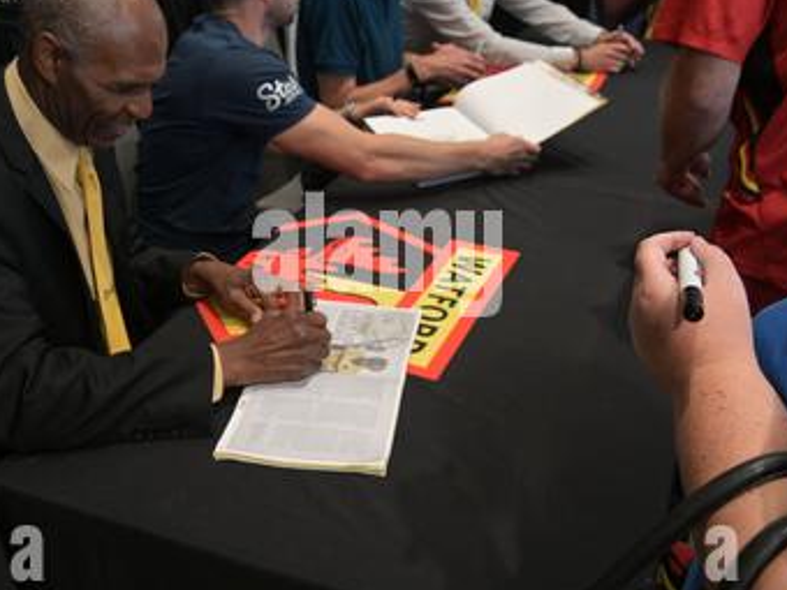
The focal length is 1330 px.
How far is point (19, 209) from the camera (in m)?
1.89
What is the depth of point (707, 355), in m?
1.51
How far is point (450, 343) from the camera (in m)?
1.95
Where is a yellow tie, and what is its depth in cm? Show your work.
Position in the image: (100, 257)
Opposite edges: (82, 149), (119, 352)
Span in pixels = sqrt((119 - 82)^2 + (352 - 149)^2) = 206 px
Real span ≈ 32.0 cm
Distance = focal length * real span / span in pixels = 1330 * 32.0 / 206 = 206.6 cm
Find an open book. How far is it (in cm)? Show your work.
Position in the image: (503, 107)
Opposite edges: (373, 130), (602, 98)
Span in pixels = sqrt((602 - 373)^2 + (130 - 98)^2) = 231 px
Real span ≈ 46.7 cm
Distance = focal length * real span / span in pixels = 1330 * 46.7 / 231 = 268.9 cm
